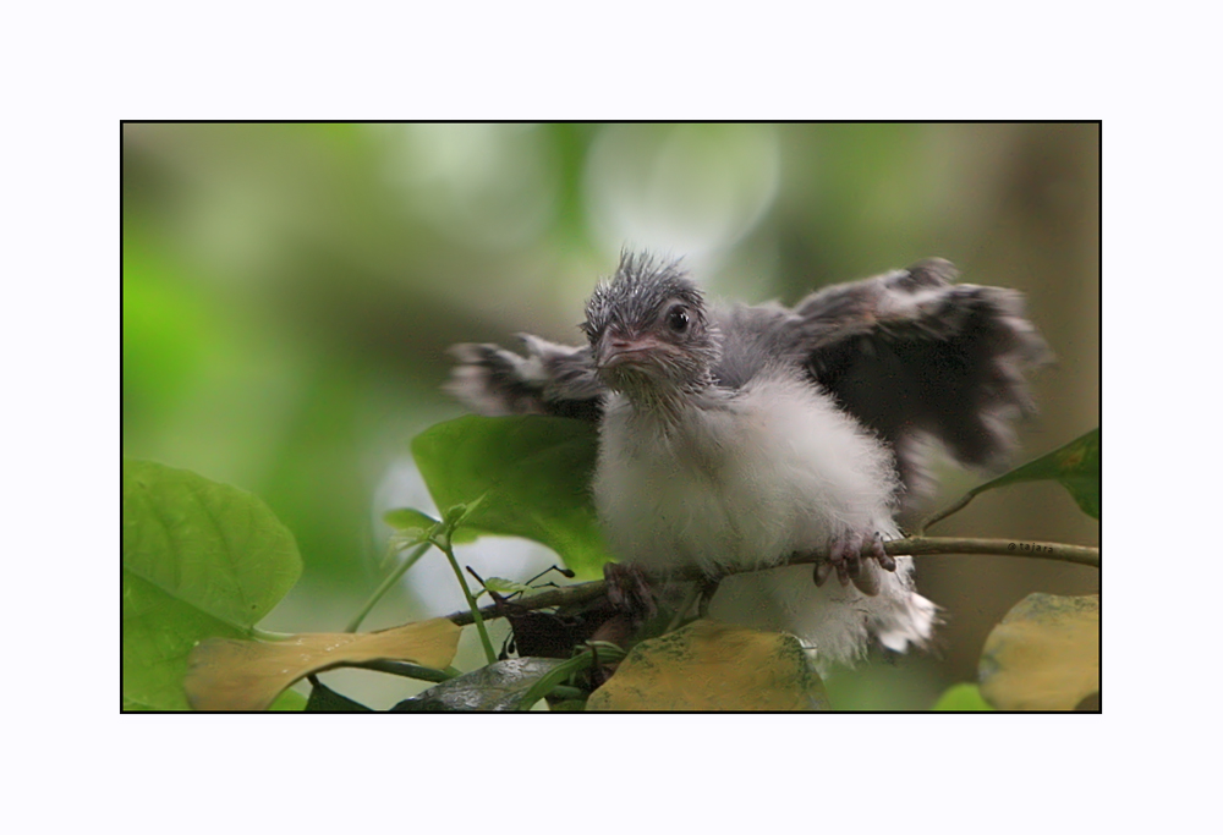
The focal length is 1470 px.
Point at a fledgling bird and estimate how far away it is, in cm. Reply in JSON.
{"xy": [780, 428], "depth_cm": 24.1}
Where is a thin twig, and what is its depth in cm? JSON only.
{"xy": [816, 556], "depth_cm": 24.6}
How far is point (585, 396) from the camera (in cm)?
25.0
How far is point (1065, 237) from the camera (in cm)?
24.6
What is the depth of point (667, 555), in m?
0.24
